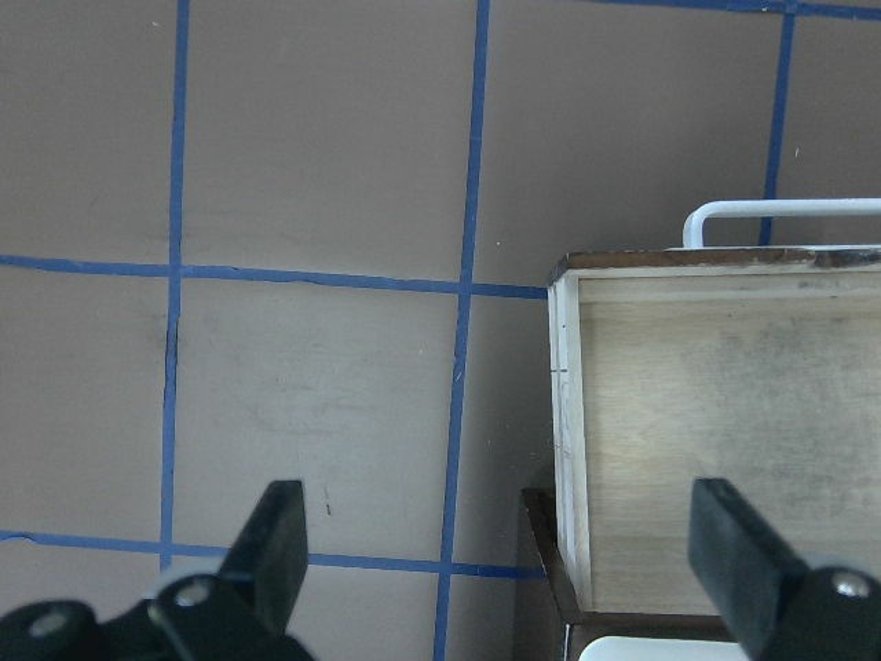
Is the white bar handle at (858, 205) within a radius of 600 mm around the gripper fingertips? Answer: Yes
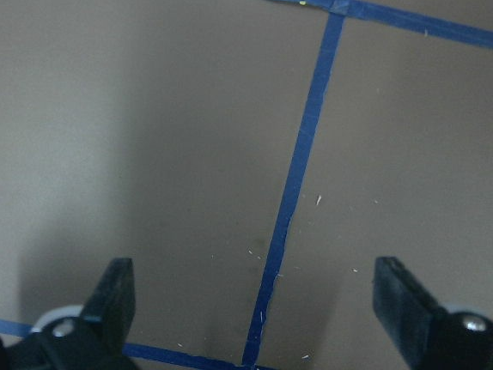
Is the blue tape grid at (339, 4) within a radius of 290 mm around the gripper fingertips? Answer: Yes
